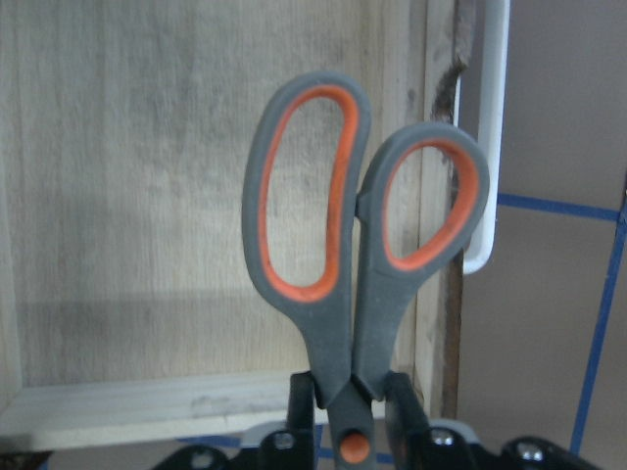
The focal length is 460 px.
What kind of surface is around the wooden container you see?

A plain greyish-brown surface with blue tape lines

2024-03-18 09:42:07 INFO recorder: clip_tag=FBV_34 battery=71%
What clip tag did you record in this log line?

FBV_34

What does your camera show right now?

Your gripper is holding a pair of scissors with grey and orange handles over a pale wooden box or drawer, with blue tape lines on the surface beside it.

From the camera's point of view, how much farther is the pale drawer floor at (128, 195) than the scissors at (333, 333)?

It's 4.2 in farther away.

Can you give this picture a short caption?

Grey and orange scissors held in a gripper above an open wooden box.

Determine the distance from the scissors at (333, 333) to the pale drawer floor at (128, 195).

Roughly 6.4 in.

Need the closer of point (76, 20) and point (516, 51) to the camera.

Looks like point (76, 20).

